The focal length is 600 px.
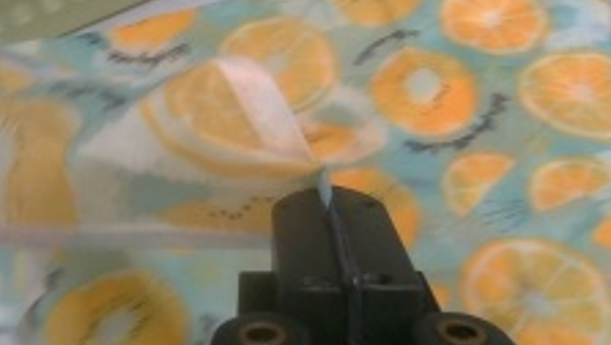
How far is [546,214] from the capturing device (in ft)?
0.73

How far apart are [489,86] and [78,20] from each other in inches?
7.74

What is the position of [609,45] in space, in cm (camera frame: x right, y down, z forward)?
(13.4, -5.6, 27.3)

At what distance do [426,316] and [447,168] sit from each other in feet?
0.55

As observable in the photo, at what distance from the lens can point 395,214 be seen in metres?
0.23

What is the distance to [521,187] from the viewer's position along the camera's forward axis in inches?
9.10

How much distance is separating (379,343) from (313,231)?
0.03 m

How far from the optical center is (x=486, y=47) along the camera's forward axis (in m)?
0.28

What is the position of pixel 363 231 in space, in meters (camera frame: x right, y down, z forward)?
(0.010, 0.010, 0.101)

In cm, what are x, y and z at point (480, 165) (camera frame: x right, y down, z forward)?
(6.8, -0.2, 23.8)

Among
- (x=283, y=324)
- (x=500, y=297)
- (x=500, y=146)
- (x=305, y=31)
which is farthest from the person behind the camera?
(x=305, y=31)

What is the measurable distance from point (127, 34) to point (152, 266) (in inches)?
4.52

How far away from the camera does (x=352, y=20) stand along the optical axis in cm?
28.3

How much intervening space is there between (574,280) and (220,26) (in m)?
0.18

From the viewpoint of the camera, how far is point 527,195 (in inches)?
9.01

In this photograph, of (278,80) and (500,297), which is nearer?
(500,297)

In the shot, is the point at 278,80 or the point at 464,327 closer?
the point at 464,327

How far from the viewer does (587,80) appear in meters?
0.26

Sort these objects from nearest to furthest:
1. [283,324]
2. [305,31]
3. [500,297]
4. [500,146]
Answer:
[283,324] → [500,297] → [500,146] → [305,31]

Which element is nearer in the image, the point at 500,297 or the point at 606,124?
the point at 500,297

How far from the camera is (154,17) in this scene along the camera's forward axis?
10.71 inches

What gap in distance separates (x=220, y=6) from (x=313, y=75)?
0.193 ft

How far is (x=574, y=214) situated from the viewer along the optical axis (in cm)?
22.2
